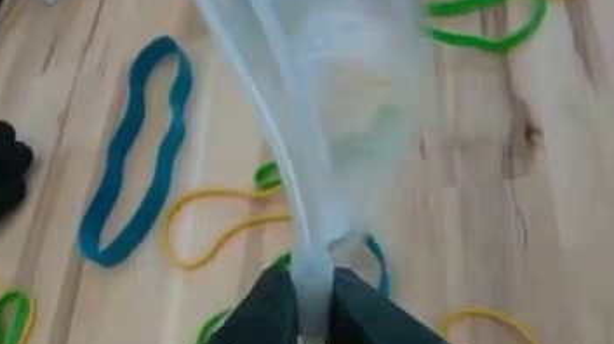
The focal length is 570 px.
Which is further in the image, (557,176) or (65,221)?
(65,221)

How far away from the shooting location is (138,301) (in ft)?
0.958

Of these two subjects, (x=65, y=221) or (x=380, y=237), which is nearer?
(x=380, y=237)

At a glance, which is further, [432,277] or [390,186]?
[390,186]

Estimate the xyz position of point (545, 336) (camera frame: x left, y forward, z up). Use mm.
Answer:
(-88, 214, -61)

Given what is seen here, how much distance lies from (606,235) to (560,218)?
0.017 metres

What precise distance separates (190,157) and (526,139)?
18.0 centimetres

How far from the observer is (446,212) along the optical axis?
0.829 feet

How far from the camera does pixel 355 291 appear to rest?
0.304 feet

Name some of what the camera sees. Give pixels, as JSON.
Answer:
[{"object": "clear plastic bag", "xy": [294, 56]}]

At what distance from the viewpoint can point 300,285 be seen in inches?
3.71

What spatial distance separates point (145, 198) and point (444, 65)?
0.576 feet

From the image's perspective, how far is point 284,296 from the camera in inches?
3.50

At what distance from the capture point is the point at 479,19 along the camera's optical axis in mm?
298

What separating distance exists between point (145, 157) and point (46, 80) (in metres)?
0.151

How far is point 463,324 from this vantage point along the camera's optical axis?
0.743ft

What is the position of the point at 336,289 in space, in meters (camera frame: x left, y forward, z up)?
(-0.005, 0.095, -0.020)

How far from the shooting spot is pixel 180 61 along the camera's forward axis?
0.366 metres
